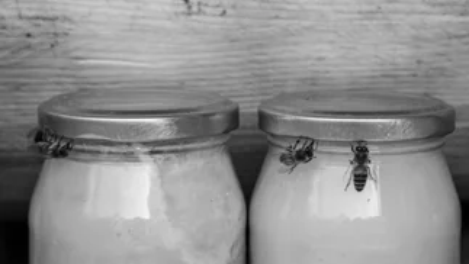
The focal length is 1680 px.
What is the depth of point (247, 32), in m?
0.60
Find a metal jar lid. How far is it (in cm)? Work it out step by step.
Position in the image: (138, 115)
Opposite edges: (39, 115), (238, 113)
Apparent size = sqrt((238 - 39)^2 + (115 - 113)^2) = 199 px
Real size ≈ 6.4 cm
Depth = focal length * real size / apparent size = 1680 * 6.4 / 199 = 54.0 cm
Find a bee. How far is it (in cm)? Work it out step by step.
Position in the image: (360, 167)
Opposite edges: (359, 192), (362, 141)
Apparent size = sqrt((362 - 359)^2 + (192 - 141)^2) = 51 px
Real size ≈ 1.6 cm
Depth = focal length * real size / apparent size = 1680 * 1.6 / 51 = 52.7 cm
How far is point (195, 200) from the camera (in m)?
0.54
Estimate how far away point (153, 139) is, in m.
0.53
